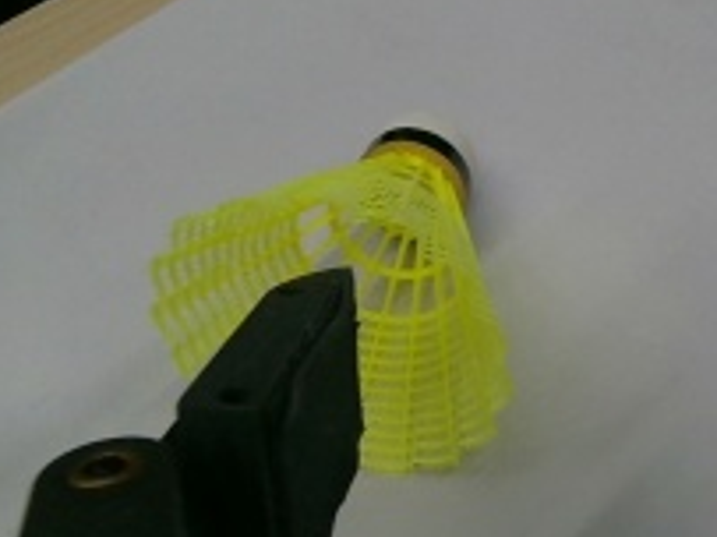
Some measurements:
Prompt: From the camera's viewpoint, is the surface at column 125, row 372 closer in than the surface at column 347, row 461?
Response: No

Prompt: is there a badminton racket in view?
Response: no, there's no racket in view.

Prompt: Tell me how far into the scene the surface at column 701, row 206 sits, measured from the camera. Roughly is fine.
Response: The camera sees the surface at column 701, row 206 at a depth of 7 inches.

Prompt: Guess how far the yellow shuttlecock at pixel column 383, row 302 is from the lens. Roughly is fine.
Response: The distance from the camera to the yellow shuttlecock at pixel column 383, row 302 is 7 inches.

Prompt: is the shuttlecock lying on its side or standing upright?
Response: it's lying on its side.

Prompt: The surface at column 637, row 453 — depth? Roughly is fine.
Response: Measured from the camera, the surface at column 637, row 453 is 5 inches away.

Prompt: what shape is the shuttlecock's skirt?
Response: a flared cone

